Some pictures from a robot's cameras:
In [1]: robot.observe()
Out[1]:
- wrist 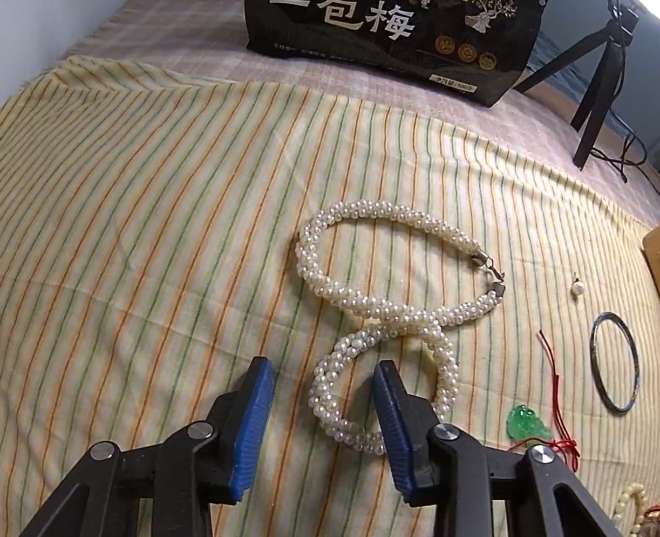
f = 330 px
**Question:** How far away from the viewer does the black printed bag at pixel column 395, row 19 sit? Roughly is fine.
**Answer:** 8 in

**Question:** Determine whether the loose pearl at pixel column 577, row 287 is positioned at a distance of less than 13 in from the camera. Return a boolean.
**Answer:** true

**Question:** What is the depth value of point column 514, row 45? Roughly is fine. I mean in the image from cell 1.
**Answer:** 8 in

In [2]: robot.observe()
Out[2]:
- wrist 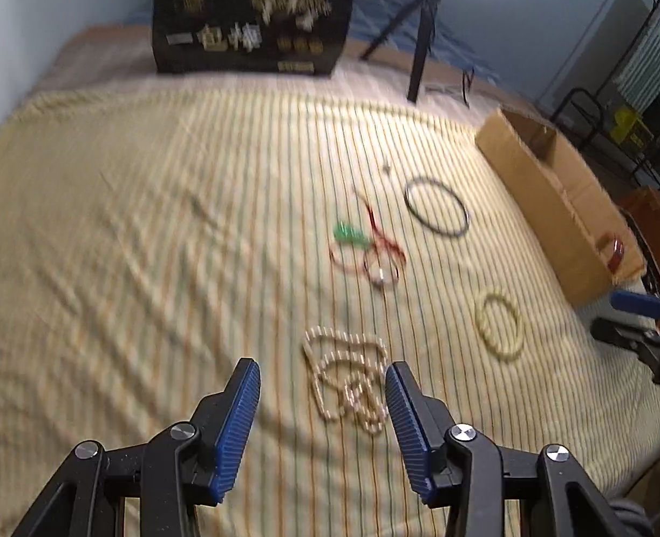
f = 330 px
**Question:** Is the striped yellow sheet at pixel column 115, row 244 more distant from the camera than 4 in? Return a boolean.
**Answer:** true

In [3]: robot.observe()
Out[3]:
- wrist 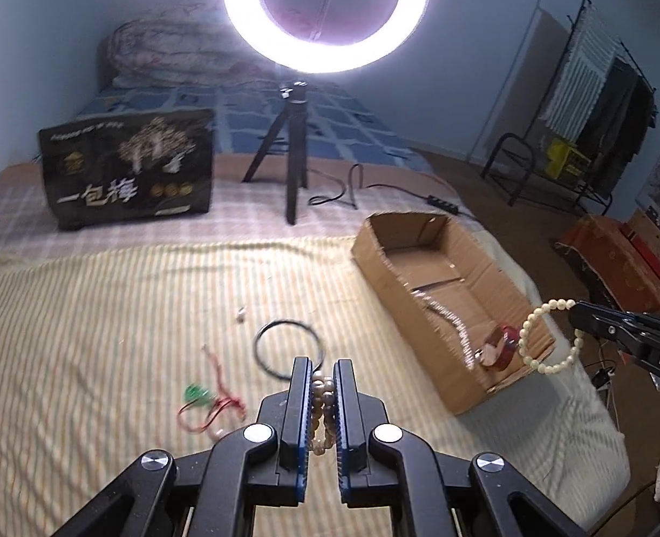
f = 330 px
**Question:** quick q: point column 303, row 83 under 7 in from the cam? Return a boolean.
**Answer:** false

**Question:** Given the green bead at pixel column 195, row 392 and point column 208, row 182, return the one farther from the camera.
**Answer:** point column 208, row 182

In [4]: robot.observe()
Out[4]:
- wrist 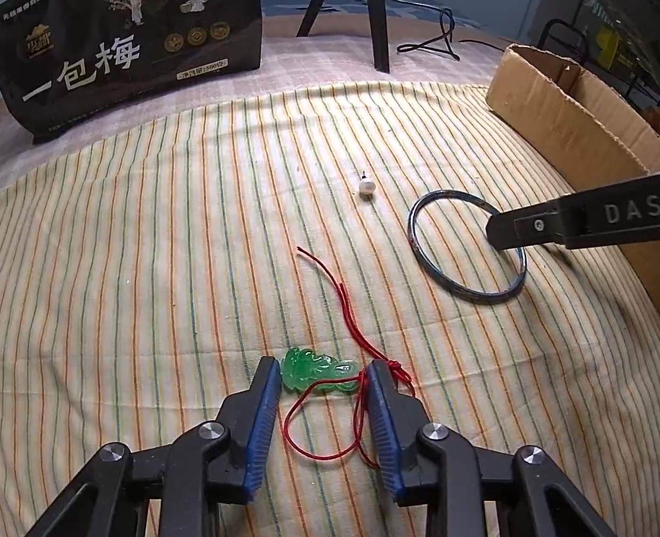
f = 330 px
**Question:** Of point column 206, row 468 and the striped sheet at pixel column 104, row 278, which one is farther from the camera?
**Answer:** the striped sheet at pixel column 104, row 278

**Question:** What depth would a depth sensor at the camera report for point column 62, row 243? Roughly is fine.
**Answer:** 6 in

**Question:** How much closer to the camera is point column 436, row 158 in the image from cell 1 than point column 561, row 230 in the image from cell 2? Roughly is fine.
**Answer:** 4 in

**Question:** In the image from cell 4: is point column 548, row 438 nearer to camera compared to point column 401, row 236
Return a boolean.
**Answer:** true

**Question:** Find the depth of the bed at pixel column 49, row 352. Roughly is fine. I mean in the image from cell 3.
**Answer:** 9 in

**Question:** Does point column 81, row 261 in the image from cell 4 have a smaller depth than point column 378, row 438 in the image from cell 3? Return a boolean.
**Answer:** false

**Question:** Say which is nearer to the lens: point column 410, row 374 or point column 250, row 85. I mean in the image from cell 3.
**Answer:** point column 410, row 374

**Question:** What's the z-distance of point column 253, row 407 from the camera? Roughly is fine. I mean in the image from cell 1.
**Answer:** 3 in

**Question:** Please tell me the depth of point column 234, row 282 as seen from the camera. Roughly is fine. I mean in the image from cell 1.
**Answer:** 5 in

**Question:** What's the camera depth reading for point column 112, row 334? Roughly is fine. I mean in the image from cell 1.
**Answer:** 4 in

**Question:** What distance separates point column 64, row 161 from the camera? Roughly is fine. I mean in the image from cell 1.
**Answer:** 5 in

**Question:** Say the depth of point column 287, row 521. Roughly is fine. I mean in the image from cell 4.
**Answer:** 4 in

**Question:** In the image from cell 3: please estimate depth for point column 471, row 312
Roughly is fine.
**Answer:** 17 in

